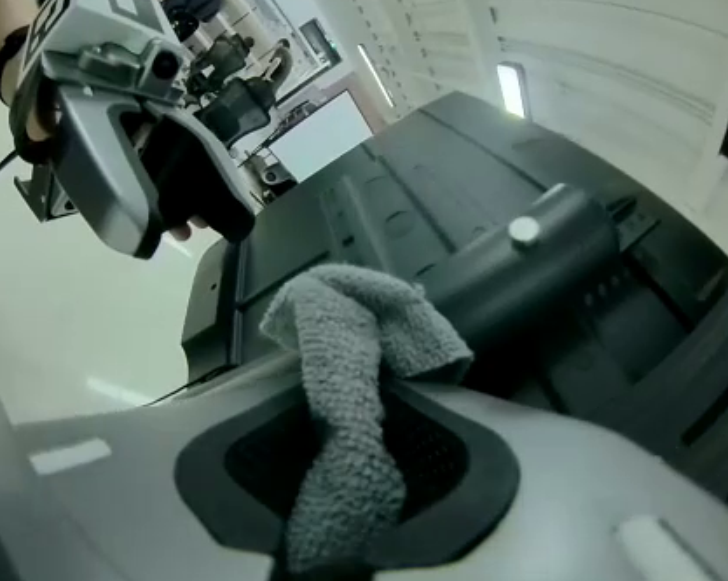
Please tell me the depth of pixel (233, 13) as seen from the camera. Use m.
2.404 m
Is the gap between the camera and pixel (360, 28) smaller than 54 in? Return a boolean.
false
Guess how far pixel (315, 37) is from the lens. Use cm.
303.4 cm
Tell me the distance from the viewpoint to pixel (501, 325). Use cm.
10.8 cm
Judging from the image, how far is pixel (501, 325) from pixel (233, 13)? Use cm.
526.5 cm
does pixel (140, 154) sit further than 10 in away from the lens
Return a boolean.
false
